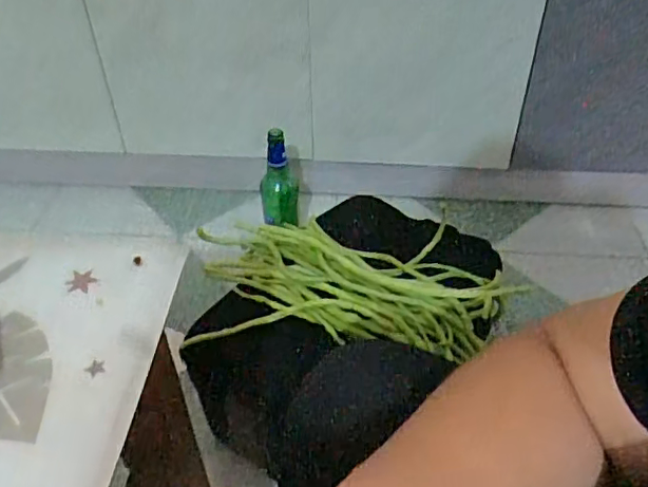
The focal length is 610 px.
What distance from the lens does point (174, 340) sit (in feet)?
3.355

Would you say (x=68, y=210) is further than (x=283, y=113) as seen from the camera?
Yes

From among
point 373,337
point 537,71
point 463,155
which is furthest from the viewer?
point 463,155

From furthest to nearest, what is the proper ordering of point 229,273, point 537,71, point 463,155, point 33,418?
point 463,155
point 537,71
point 229,273
point 33,418

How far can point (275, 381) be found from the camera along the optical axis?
766mm

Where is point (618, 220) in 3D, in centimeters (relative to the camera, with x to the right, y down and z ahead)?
(57.8, -4.5, 118.2)

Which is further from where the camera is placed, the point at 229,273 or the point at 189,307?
the point at 189,307

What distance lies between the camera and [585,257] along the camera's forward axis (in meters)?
1.123

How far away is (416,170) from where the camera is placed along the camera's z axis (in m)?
1.201

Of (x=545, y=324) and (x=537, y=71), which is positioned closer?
(x=545, y=324)

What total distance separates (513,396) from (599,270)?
0.903m

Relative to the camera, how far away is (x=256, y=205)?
1.277m

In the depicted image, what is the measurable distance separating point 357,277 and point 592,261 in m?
0.593

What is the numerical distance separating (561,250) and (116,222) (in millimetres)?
862

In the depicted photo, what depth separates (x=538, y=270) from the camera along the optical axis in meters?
1.103

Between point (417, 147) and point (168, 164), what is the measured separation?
0.517 metres

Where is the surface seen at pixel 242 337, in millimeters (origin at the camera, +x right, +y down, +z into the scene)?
(-99, 113, 737)

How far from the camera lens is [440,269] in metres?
0.777

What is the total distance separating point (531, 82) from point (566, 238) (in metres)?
0.310

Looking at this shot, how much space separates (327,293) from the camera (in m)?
0.745

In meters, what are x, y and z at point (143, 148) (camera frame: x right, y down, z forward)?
(-0.365, -0.192, 1.222)

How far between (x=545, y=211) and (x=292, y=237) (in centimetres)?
61.5

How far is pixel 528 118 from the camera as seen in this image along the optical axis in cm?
107.3
